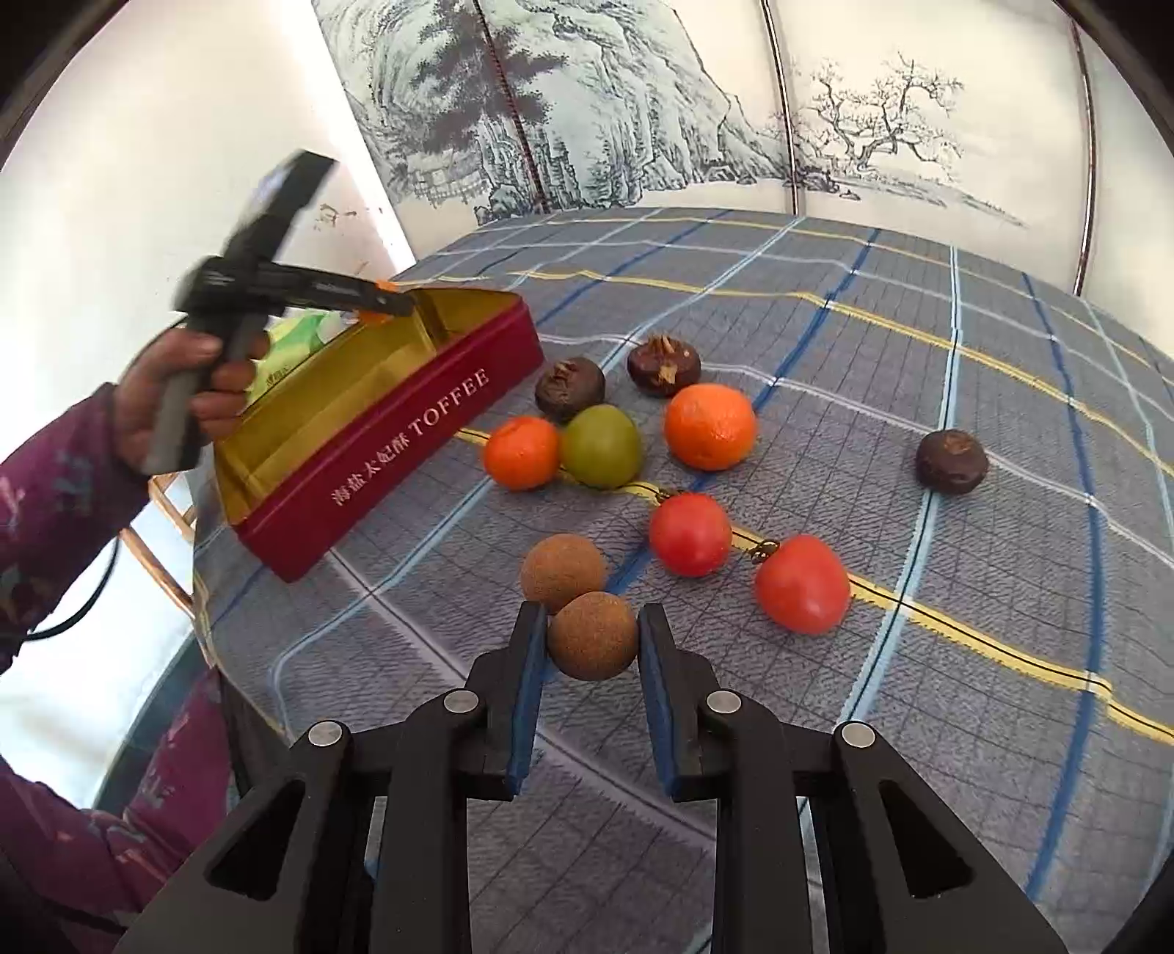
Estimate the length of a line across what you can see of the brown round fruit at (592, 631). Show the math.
True span ≈ 2.3 cm
Endpoints: (592, 591), (592, 681)
Apparent span = 681 − 591 = 90 px
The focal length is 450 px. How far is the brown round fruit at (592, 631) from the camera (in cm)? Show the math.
Depth = focal length × true span / apparent span = 450 × 2.3 / 90 = 11.5 cm
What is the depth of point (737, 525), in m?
0.183
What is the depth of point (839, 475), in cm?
18.7
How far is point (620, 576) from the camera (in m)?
0.180
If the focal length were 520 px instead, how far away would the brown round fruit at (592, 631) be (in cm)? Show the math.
Depth = focal length × true span / apparent span = 520 × 2.3 / 90 = 13.3 cm
